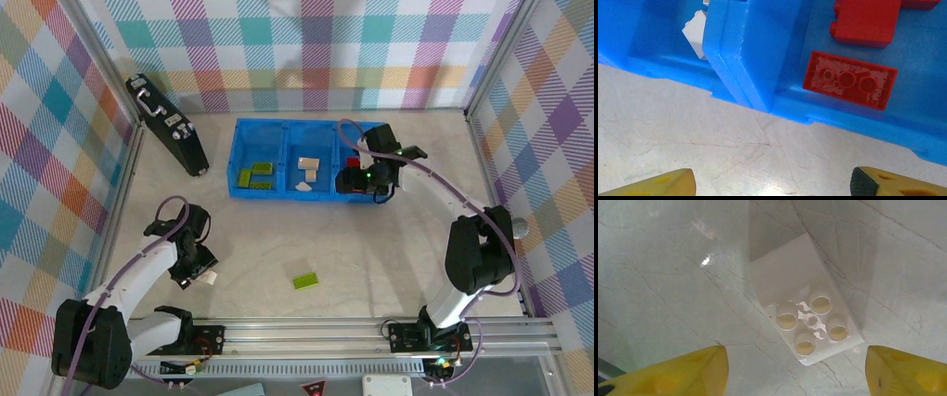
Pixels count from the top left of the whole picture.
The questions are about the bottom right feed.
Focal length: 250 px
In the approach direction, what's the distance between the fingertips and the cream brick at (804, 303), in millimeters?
20 millimeters.
